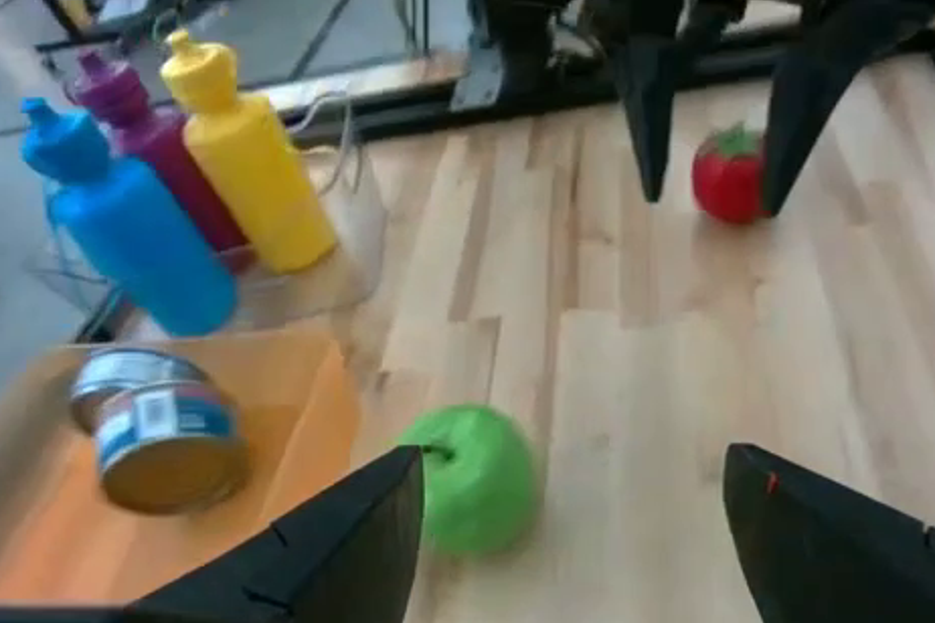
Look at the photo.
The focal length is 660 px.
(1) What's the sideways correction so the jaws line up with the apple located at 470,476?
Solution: Left 34mm
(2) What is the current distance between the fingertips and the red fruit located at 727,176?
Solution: 398mm
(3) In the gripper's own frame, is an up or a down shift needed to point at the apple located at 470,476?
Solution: Down
